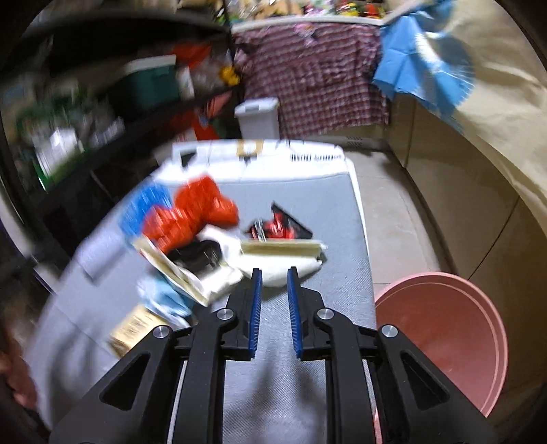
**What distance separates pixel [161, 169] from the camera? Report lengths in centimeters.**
48

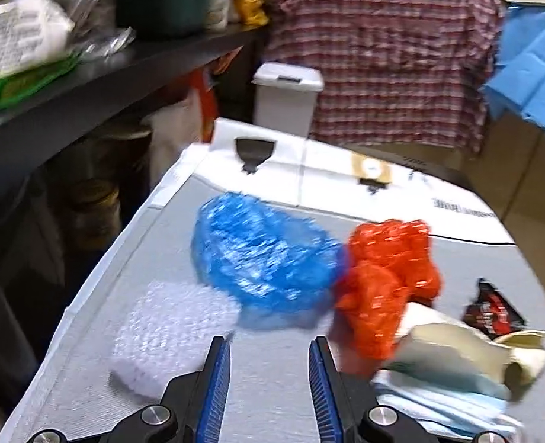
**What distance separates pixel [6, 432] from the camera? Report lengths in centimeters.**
14

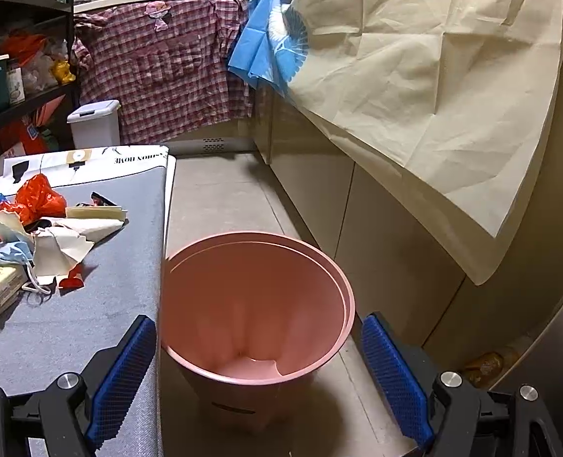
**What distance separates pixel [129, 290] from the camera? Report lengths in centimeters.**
27

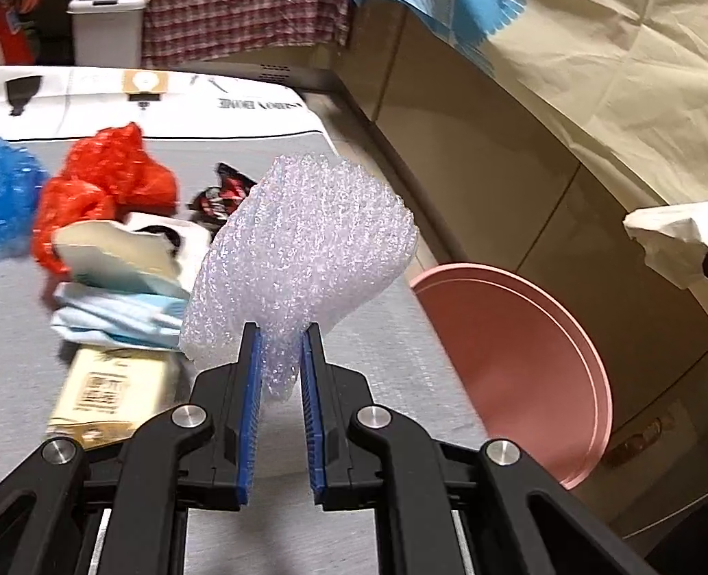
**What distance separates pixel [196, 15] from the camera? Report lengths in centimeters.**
95

